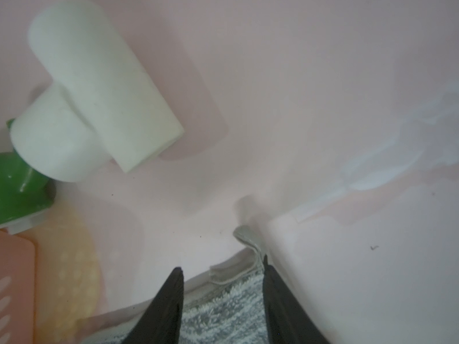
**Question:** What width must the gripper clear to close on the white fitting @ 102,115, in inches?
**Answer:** It measures about 2.5in.

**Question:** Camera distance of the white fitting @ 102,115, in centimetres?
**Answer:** It's about 7.8cm away.

